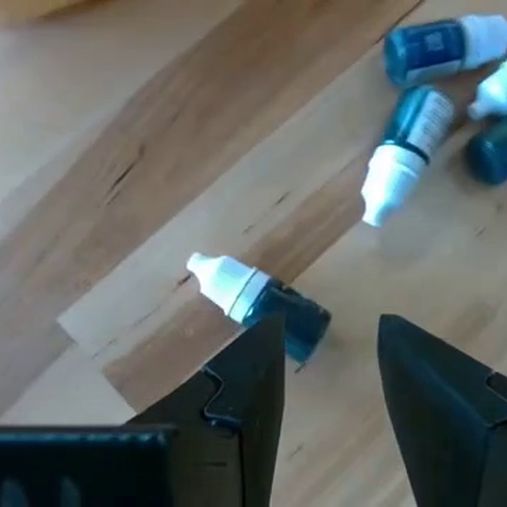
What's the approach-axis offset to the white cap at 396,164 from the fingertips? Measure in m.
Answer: around 0.052 m
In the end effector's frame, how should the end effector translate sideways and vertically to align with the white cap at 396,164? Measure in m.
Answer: right 0.022 m / up 0.033 m
